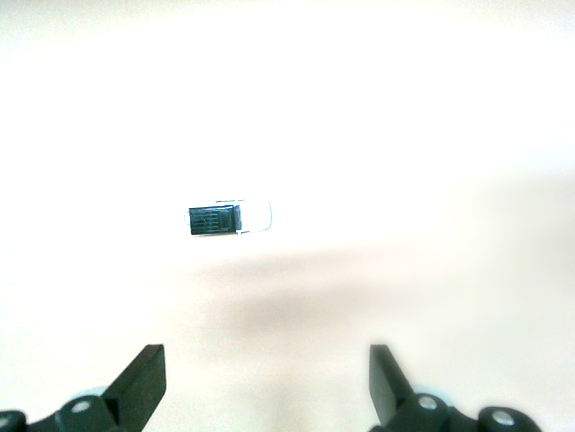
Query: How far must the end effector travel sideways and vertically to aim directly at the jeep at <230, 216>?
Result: Left 83 mm and up 34 mm.
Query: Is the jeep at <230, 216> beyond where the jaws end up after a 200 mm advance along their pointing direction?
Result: Yes.
